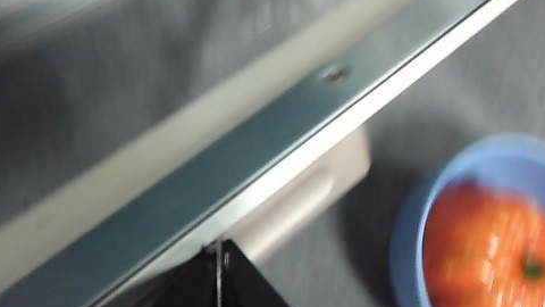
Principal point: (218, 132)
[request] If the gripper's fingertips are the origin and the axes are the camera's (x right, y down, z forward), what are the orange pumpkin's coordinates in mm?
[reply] (142, 40, 141)
